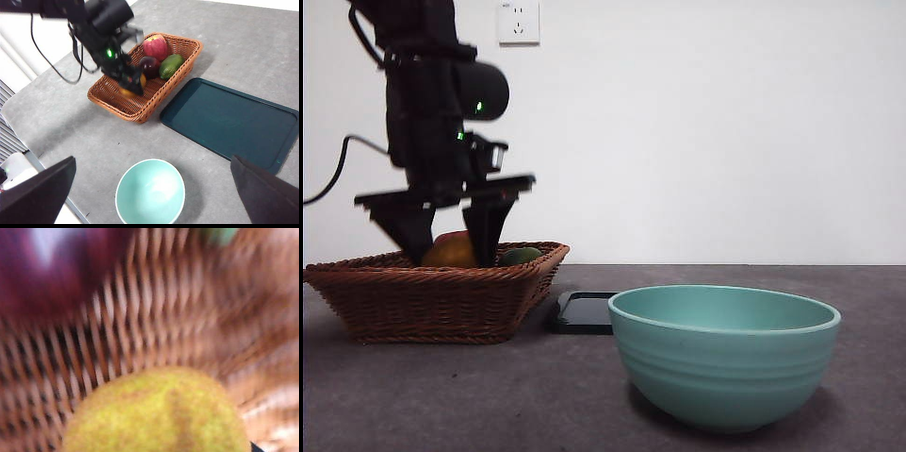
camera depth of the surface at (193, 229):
141 millimetres
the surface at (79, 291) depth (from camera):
108 millimetres
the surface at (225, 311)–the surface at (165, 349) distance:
31 millimetres
